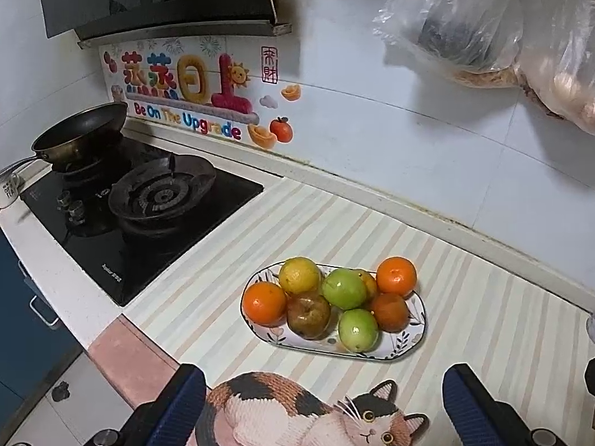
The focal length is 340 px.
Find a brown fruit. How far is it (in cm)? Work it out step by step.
Position in the image: (390, 312)
Edge pixels: (380, 293), (401, 330)
Apparent size = √((401 - 380)² + (330 - 293)²) = 43 px
Real size ≈ 6.1 cm
Depth = focal length × real size / apparent size = 340 × 6.1 / 43 = 48.2 cm
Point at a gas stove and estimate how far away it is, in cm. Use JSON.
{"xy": [122, 251], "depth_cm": 59.8}
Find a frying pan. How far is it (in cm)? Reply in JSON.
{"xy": [91, 133], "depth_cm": 67.7}
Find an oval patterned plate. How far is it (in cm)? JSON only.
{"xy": [393, 345], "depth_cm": 48.8}
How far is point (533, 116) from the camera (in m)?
0.420
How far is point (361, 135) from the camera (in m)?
0.622
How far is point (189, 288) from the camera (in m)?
0.554
